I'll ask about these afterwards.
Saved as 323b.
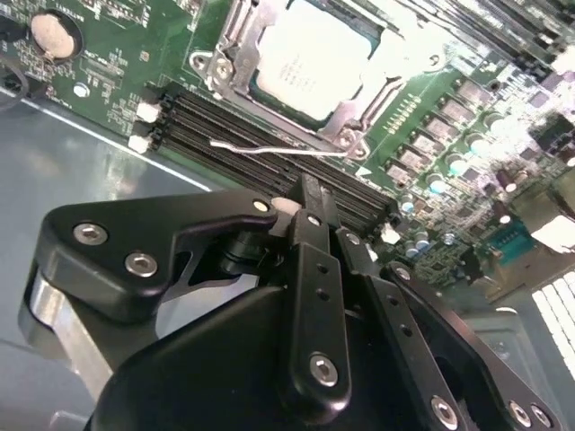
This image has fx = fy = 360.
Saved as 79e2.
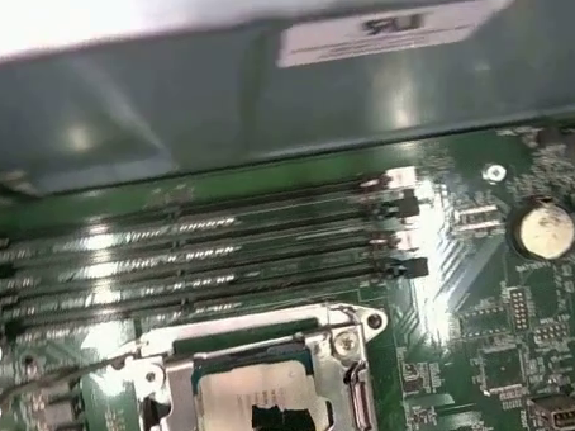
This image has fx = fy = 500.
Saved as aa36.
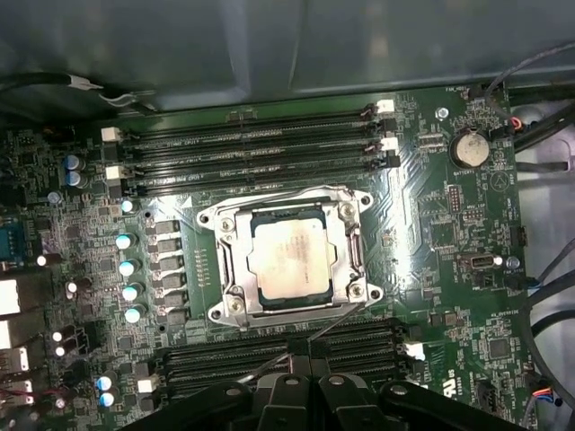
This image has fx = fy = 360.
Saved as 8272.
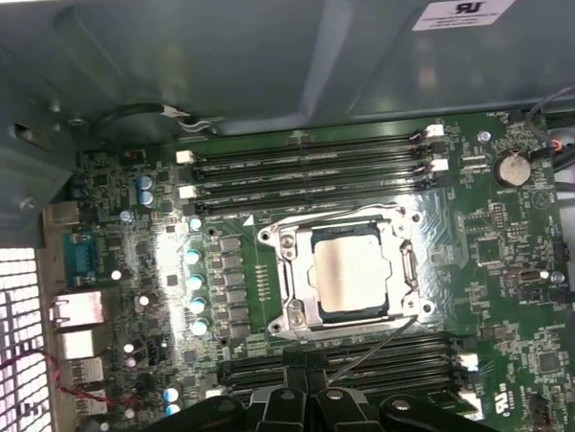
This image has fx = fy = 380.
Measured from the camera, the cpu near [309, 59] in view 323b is 0.160m away.
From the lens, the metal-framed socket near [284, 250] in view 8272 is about 0.231m away.
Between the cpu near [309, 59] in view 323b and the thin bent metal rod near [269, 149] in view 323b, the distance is 0.056m.
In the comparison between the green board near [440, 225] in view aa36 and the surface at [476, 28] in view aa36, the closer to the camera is the surface at [476, 28] in view aa36.
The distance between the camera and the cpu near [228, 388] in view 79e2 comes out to 0.173m.
